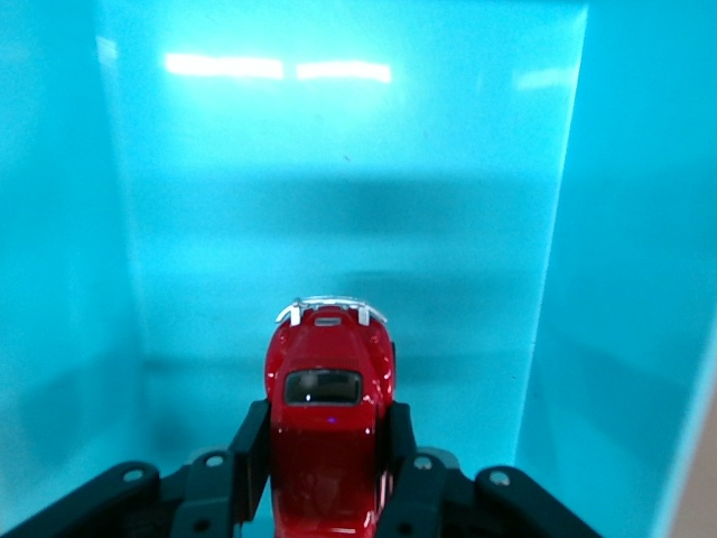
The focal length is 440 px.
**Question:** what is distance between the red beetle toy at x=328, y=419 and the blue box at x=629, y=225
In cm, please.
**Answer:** The distance is about 14.8 cm.

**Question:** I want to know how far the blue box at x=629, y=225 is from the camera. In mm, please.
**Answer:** Around 182 mm.

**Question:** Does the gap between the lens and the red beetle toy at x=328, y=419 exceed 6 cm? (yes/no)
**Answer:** yes

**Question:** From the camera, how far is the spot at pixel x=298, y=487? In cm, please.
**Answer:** Looks like 13.1 cm.

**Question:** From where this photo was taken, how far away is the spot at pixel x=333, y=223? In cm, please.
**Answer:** It's about 22.7 cm away.

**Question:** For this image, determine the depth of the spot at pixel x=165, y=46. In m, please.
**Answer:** About 0.197 m from the camera.

